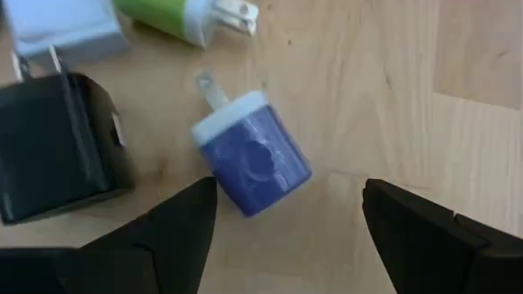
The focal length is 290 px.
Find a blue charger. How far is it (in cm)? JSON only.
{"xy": [251, 163], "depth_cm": 9.2}
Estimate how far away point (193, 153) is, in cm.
11.8
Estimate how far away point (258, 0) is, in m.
0.134
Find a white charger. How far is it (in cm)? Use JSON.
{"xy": [55, 11], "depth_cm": 10.3}
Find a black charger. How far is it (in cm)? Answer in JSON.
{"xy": [49, 146], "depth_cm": 8.3}
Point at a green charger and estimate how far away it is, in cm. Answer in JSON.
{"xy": [173, 4], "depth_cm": 10.1}
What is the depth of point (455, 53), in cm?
14.5
